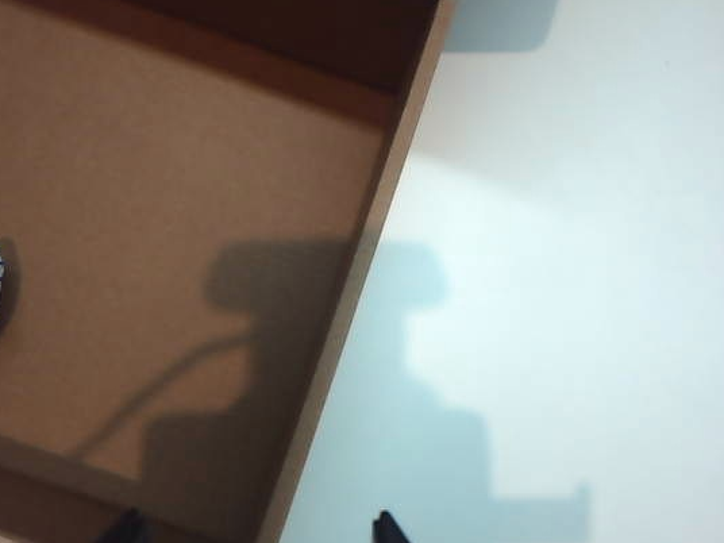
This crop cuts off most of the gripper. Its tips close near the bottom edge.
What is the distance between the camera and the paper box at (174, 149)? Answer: 23.6 centimetres
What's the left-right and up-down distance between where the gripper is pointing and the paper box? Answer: left by 5.1 centimetres, up by 0.7 centimetres
